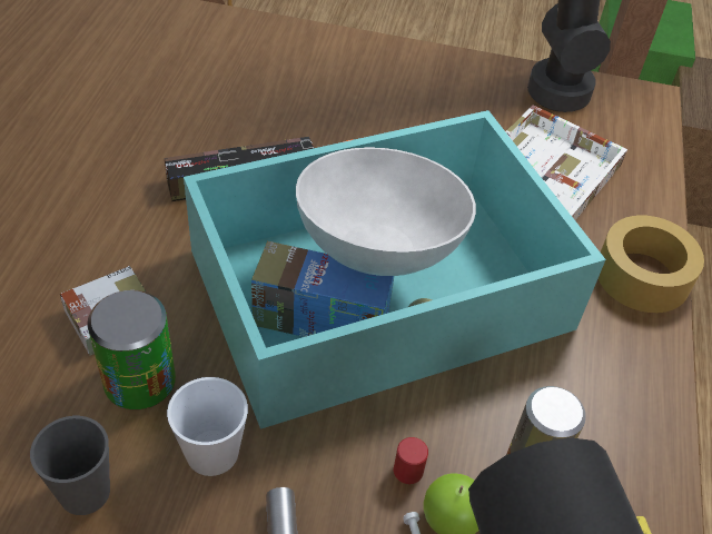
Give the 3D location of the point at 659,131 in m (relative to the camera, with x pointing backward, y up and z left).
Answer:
(-1.261, 0.194, -0.435)

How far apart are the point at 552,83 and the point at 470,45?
1.660m

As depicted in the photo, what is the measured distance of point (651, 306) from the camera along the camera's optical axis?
3.360 ft

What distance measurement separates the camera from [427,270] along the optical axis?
1049 millimetres

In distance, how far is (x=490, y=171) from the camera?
1.086m

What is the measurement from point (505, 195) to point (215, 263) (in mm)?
373

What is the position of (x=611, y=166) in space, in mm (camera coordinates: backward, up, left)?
(-1161, 133, -337)

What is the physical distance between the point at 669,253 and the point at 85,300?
27.08 inches

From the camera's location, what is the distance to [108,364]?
84.1 cm

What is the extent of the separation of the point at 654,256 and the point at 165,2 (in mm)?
846

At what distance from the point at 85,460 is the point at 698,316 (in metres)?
1.708

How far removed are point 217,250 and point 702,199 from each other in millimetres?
1753

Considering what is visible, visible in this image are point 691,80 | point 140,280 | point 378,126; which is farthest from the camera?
point 691,80

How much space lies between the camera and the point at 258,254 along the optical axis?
104.9cm

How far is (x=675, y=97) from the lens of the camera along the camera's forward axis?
1.320 metres

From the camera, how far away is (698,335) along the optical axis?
210.6 cm

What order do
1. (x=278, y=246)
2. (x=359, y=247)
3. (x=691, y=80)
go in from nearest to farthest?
(x=359, y=247), (x=278, y=246), (x=691, y=80)

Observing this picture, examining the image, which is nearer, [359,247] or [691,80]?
[359,247]

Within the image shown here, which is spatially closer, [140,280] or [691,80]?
[140,280]

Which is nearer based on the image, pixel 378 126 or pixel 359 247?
pixel 359 247

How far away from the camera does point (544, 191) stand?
98.2cm

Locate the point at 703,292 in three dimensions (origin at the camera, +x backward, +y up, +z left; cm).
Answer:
(-220.0, -6.3, -87.1)

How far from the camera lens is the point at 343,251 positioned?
2.845 ft
